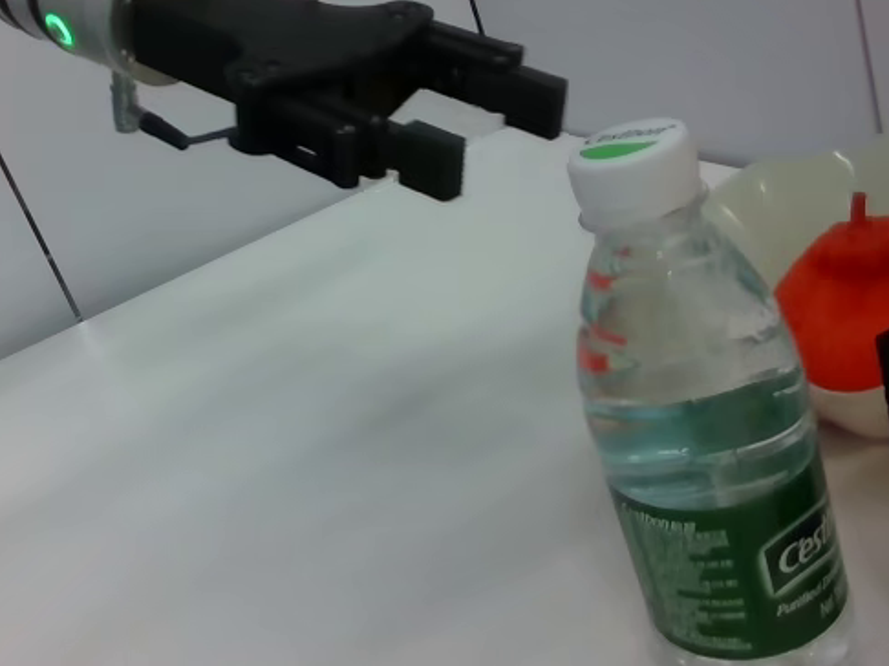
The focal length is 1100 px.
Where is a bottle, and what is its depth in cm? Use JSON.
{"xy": [690, 370], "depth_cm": 29.4}
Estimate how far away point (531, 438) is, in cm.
50.9
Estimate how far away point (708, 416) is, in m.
0.294
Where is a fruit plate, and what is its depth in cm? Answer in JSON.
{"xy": [776, 205], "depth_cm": 53.6}
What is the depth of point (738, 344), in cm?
29.1
